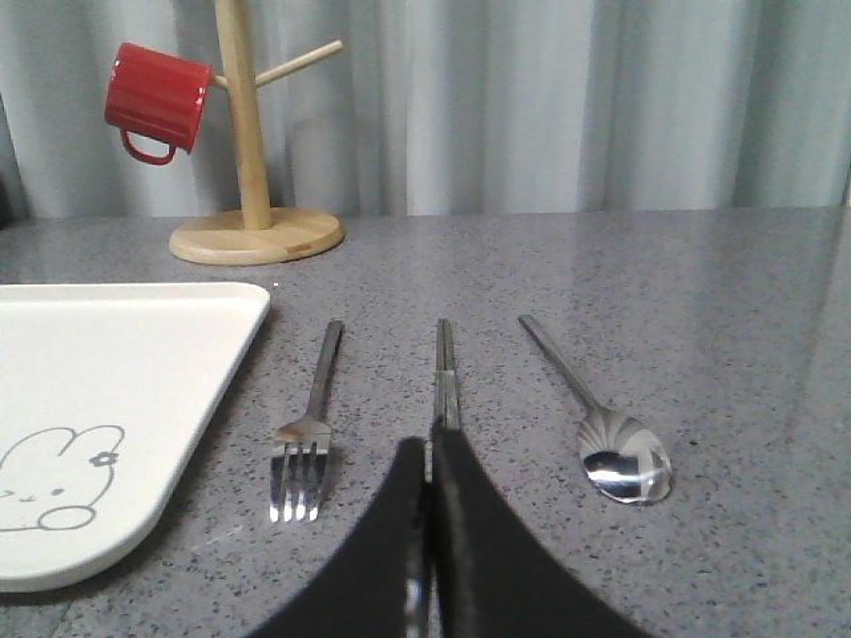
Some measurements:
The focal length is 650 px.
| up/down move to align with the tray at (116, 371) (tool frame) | 9.0 cm down |
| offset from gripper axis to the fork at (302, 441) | 5.3 cm to the left and 7.8 cm down |
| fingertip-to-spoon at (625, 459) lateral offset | 8.0 cm to the right |
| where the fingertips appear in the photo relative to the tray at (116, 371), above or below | below |
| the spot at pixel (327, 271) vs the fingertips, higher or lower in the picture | higher |
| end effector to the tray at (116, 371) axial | 22.5 cm |
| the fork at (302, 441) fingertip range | 16.5 cm |
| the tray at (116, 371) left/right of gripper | left |
